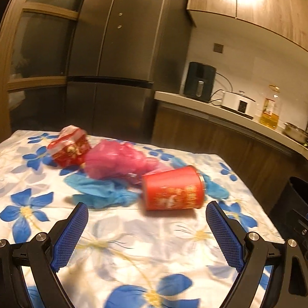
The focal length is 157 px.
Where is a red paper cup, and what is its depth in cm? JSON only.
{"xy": [173, 188], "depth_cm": 21.2}
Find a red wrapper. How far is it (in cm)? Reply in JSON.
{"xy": [70, 149], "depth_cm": 27.1}
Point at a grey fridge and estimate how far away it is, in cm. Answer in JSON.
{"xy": [109, 60], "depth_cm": 77.3}
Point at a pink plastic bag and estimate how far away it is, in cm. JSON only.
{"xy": [117, 162], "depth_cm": 20.9}
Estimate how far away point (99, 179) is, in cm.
22.2
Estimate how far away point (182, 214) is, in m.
0.23
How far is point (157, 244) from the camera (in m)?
0.18
